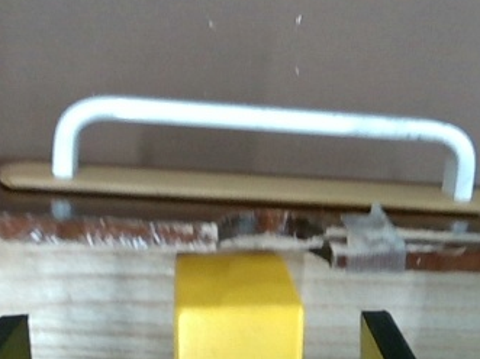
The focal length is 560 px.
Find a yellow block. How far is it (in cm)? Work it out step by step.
Position in the image: (237, 301)
Edges: (174, 338), (302, 338)
Span in pixels = 302 − 174 = 128 px
Physical span ≈ 4.7 cm
Distance = focal length × physical span ÷ span in pixels = 560 × 4.7 ÷ 128 = 20.6 cm
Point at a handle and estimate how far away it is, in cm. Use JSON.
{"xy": [105, 109], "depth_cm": 20.7}
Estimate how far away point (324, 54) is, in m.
0.358
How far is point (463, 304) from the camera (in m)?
0.269
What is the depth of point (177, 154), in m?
0.362
